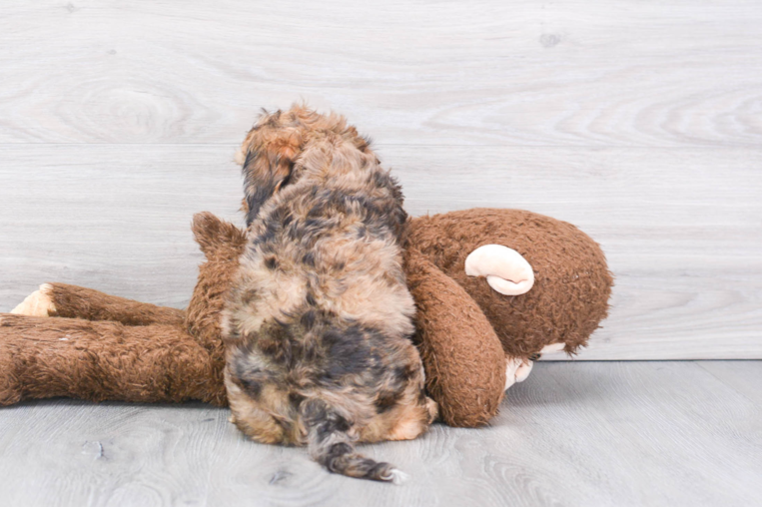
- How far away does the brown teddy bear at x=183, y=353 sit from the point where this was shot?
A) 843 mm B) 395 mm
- A)
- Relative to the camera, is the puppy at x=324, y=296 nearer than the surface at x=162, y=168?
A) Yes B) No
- A)
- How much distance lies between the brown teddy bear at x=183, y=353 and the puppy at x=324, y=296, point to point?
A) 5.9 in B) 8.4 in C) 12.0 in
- A)
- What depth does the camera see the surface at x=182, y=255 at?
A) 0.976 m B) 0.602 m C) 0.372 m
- A)
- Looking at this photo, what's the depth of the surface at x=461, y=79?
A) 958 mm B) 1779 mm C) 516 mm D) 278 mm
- A)
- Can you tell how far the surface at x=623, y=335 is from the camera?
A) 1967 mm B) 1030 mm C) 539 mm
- B)
